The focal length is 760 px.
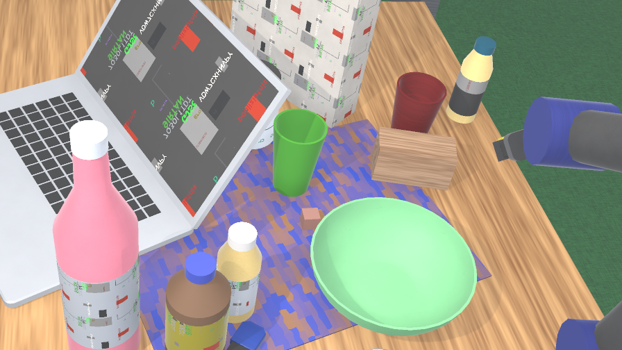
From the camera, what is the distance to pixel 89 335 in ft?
2.49

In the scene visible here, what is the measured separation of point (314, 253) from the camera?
2.942 feet

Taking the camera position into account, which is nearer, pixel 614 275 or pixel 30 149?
pixel 30 149

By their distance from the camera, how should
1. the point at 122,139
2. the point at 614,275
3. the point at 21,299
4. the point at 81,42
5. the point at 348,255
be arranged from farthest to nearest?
the point at 614,275
the point at 81,42
the point at 122,139
the point at 348,255
the point at 21,299

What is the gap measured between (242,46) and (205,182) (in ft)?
0.56

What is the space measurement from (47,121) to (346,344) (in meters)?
0.51

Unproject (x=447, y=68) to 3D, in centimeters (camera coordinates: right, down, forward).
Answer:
(23.1, -18.0, 129.3)

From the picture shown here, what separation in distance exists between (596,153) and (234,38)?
0.45m

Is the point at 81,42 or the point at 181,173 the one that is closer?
the point at 181,173

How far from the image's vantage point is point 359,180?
106.2cm

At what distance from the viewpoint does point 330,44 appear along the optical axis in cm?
105.1

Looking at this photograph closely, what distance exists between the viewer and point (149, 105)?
3.331 ft

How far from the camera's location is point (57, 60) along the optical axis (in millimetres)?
1158

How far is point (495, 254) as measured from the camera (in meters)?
1.00

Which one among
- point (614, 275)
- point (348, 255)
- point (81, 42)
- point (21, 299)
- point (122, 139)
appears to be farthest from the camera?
point (614, 275)

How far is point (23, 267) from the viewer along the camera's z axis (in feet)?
2.84

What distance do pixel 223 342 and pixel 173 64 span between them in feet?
1.25

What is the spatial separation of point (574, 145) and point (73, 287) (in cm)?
49.2

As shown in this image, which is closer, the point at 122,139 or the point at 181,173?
the point at 181,173

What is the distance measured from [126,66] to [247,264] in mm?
397

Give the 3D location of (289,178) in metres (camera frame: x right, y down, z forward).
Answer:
(-0.028, 0.004, 0.992)

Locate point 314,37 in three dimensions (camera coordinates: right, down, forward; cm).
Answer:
(0.4, -19.1, 106.5)

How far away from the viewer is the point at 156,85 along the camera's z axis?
1012 mm
